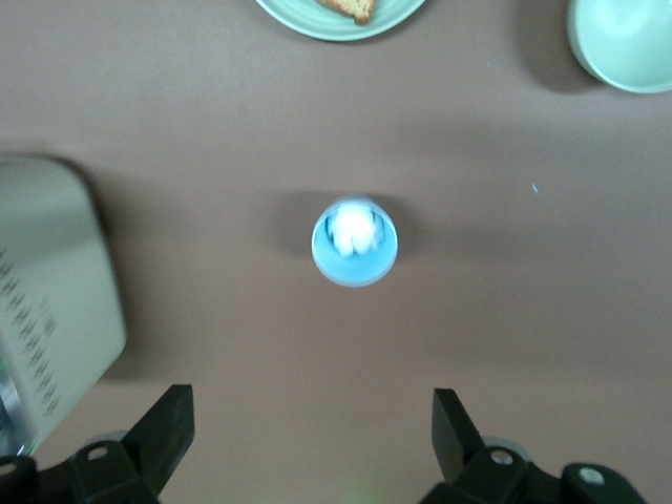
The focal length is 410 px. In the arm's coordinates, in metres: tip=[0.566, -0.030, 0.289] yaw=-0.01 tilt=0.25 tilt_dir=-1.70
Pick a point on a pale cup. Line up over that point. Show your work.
Pale cup: at (356, 242)
Spot straight below the gripper: (336, 233)
Error right in the image ~ 0.021 m
Error up in the image ~ -0.009 m
Image right, in the arm's axes = (cos(yaw), sin(yaw)) = (cos(-0.01), sin(-0.01)) = (1.000, -0.010)
Image up, in the arm's axes = (-sin(yaw), cos(yaw)) = (0.010, 1.000)
Move = error right * image right + error up * image up = 0.021 * (1.000, -0.010) + (-0.009) * (0.010, 1.000) = (0.021, -0.009) m
New position = tip + move = (0.566, -0.030) + (0.021, -0.009) = (0.587, -0.039) m
Length of the move = sqrt(0.021**2 + (-0.009)**2) = 0.023 m
Lined up already (within 0.02 m)? 0.023 >= 0.02, so no
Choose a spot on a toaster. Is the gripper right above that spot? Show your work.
Toaster: at (53, 305)
Spot straight below the gripper: (336, 233)
Error right in the image ~ -0.254 m
Error up in the image ~ -0.044 m
Image right, in the arm's axes = (cos(yaw), sin(yaw)) = (cos(-0.01), sin(-0.01)) = (1.000, -0.010)
Image up, in the arm's axes = (-sin(yaw), cos(yaw)) = (0.010, 1.000)
Move = error right * image right + error up * image up = -0.254 * (1.000, -0.010) + (-0.044) * (0.010, 1.000) = (-0.254, -0.041) m
New position = tip + move = (0.566, -0.030) + (-0.254, -0.041) = (0.312, -0.071) m
Length of the move = sqrt((-0.254)**2 + (-0.041)**2) = 0.257 m
Lined up (within 0.02 m)? 0.257 >= 0.02, so no
